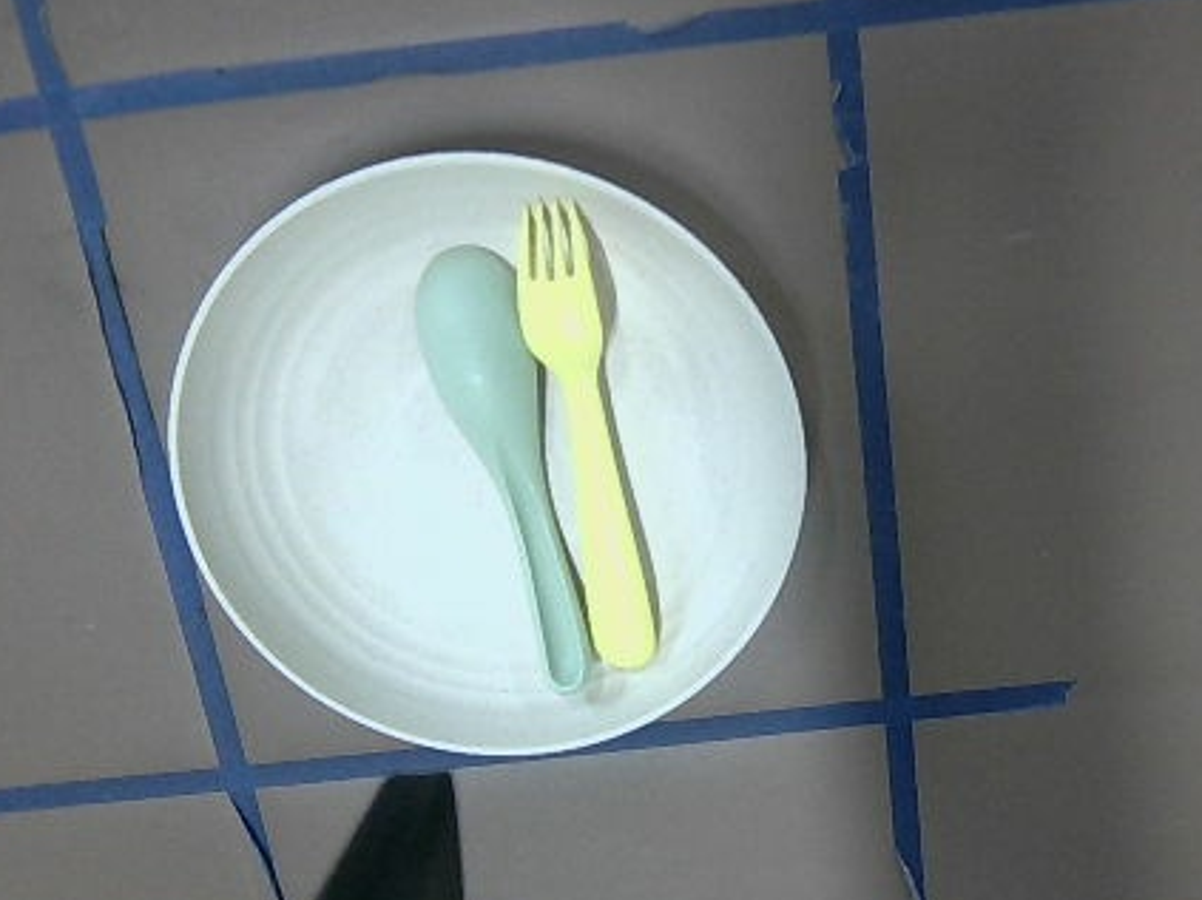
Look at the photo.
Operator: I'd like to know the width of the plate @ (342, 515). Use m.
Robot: 0.198
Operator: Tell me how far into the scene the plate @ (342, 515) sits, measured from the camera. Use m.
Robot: 0.448
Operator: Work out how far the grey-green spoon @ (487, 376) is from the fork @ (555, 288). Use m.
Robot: 0.036
